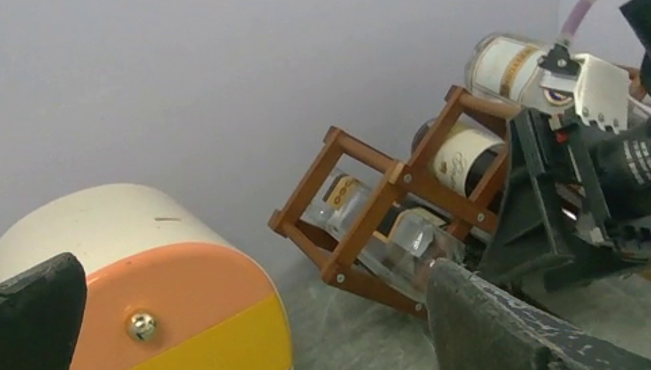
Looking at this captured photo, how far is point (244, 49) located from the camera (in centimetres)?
64.5

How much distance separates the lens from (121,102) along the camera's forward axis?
0.591 meters

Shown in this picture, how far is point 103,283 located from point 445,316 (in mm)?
306

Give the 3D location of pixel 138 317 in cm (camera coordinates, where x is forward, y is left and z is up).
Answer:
(39.3, 13.0, -9.2)

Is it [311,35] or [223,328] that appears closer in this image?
[223,328]

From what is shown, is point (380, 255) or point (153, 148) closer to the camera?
point (380, 255)

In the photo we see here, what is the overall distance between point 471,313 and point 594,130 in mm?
323

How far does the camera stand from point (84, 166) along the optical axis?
23.24 inches

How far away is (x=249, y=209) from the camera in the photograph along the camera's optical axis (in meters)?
0.710

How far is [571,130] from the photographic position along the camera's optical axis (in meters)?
0.398

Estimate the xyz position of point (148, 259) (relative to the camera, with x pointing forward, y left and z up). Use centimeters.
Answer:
(39.7, 12.4, -5.2)

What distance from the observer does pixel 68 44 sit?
548 millimetres

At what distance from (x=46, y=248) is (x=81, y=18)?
240 mm

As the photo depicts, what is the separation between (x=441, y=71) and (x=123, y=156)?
0.433 metres

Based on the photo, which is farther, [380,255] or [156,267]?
[380,255]

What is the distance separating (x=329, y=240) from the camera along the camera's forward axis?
2.087 ft

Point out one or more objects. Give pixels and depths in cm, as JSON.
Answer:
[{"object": "knobs", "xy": [142, 325], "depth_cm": 39.1}, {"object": "wine rack", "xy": [383, 203], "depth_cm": 51.2}]

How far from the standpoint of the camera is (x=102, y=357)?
0.391 m
